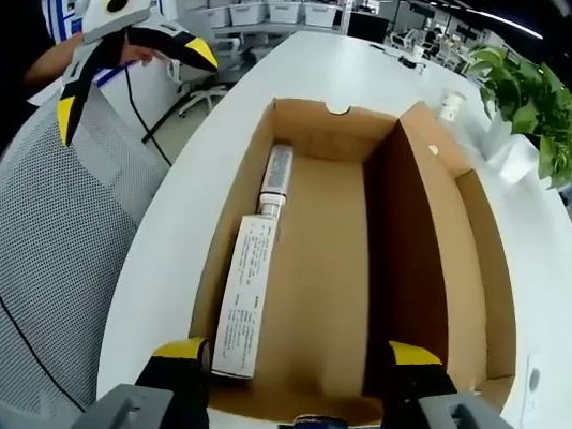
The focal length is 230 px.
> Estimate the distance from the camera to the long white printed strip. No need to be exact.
14 cm
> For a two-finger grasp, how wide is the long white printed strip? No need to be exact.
3 cm
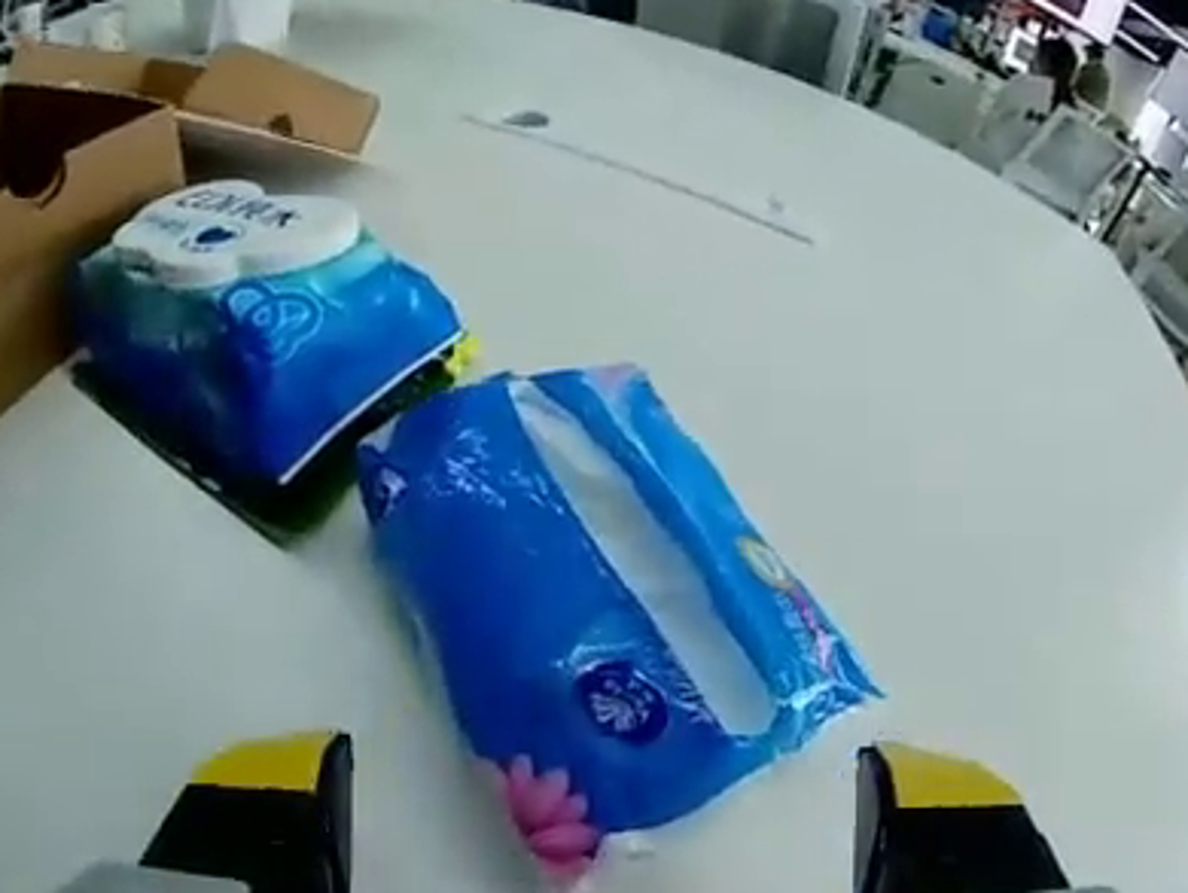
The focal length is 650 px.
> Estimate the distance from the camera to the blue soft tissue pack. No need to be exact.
13 cm
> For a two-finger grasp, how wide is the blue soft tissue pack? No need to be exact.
8 cm
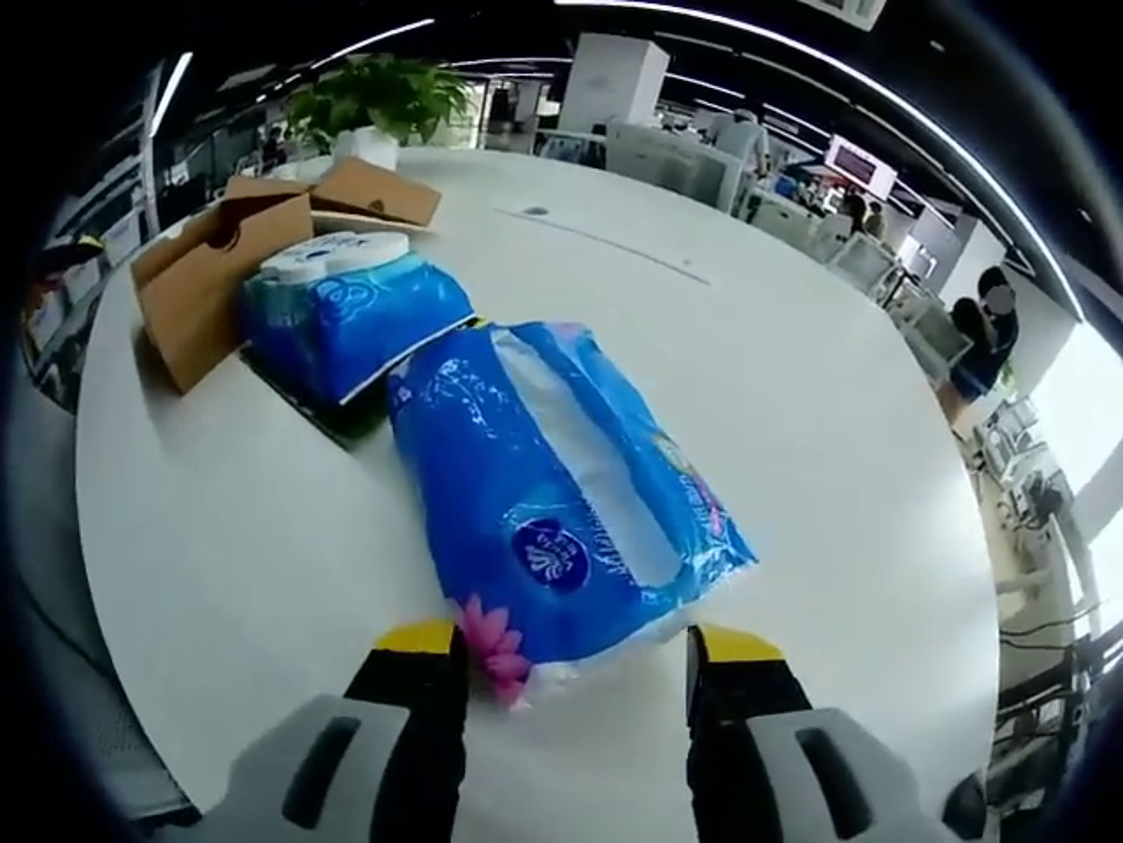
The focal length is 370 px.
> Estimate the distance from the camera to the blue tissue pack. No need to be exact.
9 cm
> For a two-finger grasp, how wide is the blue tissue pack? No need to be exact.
8 cm
